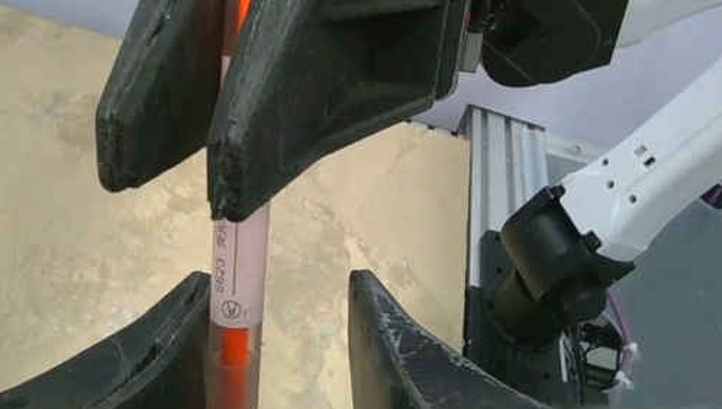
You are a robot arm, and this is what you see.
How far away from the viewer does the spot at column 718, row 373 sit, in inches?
23.8 inches
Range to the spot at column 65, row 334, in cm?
46.7 centimeters
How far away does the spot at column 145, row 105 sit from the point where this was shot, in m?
0.082 meters
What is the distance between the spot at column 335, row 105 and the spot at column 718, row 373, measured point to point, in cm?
61.2 centimeters
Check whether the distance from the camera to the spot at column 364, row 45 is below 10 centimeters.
nope
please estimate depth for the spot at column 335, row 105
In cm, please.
12.2 centimeters
